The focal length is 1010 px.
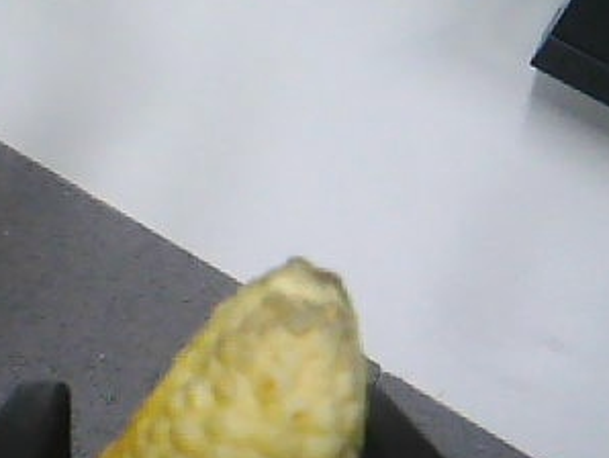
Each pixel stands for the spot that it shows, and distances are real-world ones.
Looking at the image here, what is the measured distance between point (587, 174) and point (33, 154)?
441mm

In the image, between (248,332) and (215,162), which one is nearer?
(248,332)

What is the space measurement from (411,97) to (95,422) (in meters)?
0.307

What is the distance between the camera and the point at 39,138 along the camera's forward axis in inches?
32.43

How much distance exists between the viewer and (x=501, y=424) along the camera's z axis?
808 millimetres

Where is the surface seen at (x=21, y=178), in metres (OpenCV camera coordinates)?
(-0.234, -0.041, 0.817)

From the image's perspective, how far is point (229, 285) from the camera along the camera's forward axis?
2.681ft

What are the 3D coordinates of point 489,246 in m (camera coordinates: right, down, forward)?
(0.129, 0.012, 0.729)

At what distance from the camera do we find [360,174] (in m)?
0.734

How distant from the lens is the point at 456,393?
808mm

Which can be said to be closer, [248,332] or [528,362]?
[248,332]

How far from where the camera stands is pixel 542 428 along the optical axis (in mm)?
796

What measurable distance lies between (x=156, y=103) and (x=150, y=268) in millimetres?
134

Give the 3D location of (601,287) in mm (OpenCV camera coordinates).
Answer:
(201, 40, 714)

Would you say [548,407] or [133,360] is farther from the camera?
[548,407]

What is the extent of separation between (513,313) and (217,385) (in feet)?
2.209

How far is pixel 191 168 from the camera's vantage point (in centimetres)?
78.5

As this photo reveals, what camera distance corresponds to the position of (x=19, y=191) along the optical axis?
80.5 cm

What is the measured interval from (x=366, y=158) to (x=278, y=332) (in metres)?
0.629

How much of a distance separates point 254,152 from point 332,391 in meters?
0.663

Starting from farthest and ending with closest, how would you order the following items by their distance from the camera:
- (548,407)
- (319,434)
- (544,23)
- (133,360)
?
(548,407)
(133,360)
(544,23)
(319,434)

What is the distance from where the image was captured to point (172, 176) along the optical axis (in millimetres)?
796

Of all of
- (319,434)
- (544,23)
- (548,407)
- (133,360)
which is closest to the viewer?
(319,434)
